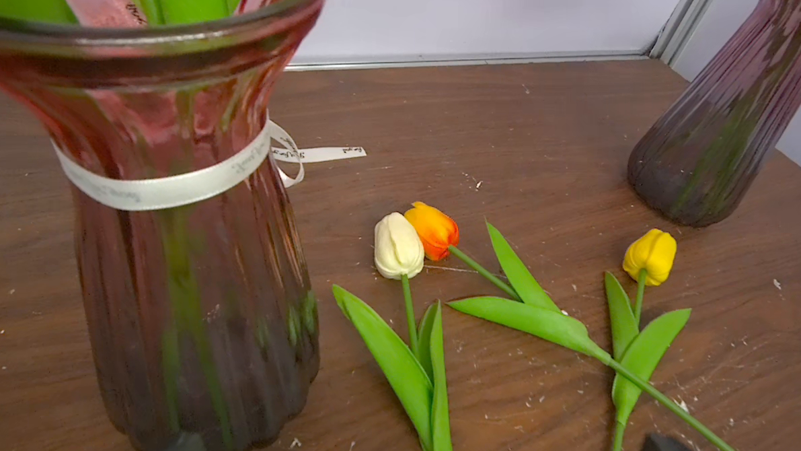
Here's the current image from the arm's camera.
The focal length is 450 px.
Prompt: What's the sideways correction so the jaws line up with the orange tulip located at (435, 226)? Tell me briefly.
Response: About 1.5cm to the right.

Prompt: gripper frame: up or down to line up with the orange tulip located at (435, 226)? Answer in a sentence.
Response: The gripper should go down.

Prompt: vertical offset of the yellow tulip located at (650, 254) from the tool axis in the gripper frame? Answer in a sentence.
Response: Shift 12.2cm down.

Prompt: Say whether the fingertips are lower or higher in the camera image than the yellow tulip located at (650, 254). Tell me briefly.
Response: In the camera image, the fingertips appear lower than the yellow tulip located at (650, 254).

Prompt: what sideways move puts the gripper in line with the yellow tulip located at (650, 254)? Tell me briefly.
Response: Just about 18.7cm to the right.

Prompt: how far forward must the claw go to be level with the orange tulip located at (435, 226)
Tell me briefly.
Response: Still 22.2cm.

